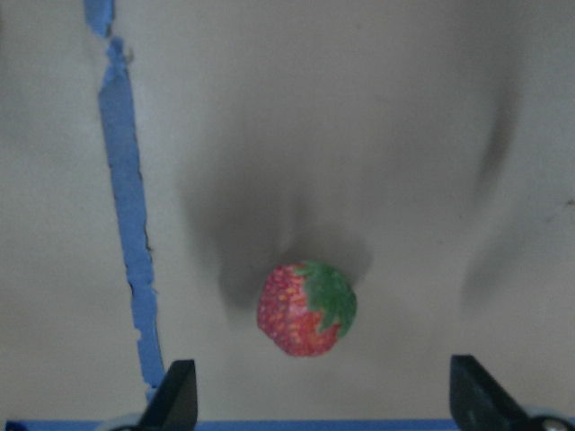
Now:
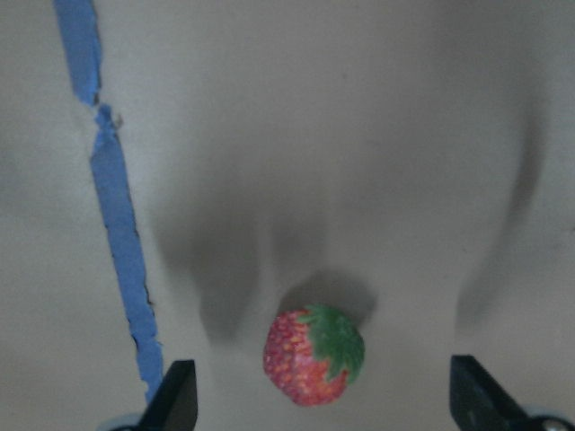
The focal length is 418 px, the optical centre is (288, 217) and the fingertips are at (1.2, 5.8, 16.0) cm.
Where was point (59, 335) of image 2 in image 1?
[56, 275]
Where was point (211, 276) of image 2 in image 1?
[212, 225]
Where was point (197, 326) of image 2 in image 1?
[194, 275]
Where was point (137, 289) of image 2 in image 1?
[136, 234]
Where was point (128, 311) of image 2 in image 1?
[126, 255]
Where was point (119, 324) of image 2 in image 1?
[116, 269]
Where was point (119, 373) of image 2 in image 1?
[113, 319]
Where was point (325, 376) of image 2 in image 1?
[318, 327]
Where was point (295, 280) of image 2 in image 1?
[293, 235]
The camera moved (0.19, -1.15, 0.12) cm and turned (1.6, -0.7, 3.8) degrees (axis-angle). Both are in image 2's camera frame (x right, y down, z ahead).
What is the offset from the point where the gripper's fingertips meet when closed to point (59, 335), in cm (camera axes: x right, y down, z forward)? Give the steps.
Match in image 1: (56, 275)
Lens distortion: small
Corrected for the turn = (56, 275) rotated by (-1.6, 0.7, -3.8) degrees = (66, 302)
Shift in y = 302 - 335 = -33 px
Pixels from centre = 302 - 217 = 85 px
Depth = (focal length * move down - pixels from centre * move ahead) / shift = (418 * (-1.15) - 85 * 0.12) / (-33) = (-480.7 - 10.2) / (-33) = -490.9 / (-33) = 14.9 cm
Right of the camera = (x - centre x) * depth / focal length = (59 - 288) * 14.9 / 418 = -8.2 cm
Down from the camera = (y - centre y) * depth / focal length = (335 - 217) * 14.9 / 418 = 4.2 cm
Offset = (right, down, depth) - fingertips = (-8.2, 4.2, 14.9) - (1.2, 5.8, 16.0) = (-9.4, -1.6, -1.1) cm
Would the fingertips close on that exact spot? no
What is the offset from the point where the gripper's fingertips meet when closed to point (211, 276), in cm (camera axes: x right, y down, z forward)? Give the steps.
Match in image 1: (212, 225)
Lens distortion: small
Corrected for the turn = (212, 225) rotated by (-1.6, 0.7, -3.8) degrees = (218, 241)
Shift in y = 241 - 276 = -35 px
Pixels from centre = 241 - 217 = 24 px
Depth = (focal length * move down - pixels from centre * move ahead) / shift = (418 * (-1.15) - 24 * 0.12) / (-35) = (-480.7 - 2.88) / (-35) = -483.58 / (-35) = 13.8 cm
Right of the camera = (x - centre x) * depth / focal length = (211 - 288) * 13.8 / 418 = -2.5 cm
Down from the camera = (y - centre y) * depth / focal length = (276 - 217) * 13.8 / 418 = 1.9 cm
Offset = (right, down, depth) - fingertips = (-2.5, 1.9, 13.8) - (1.2, 5.8, 16.0) = (-3.7, -3.9, -2.2) cm
Would the fingertips close on that exact spot? no
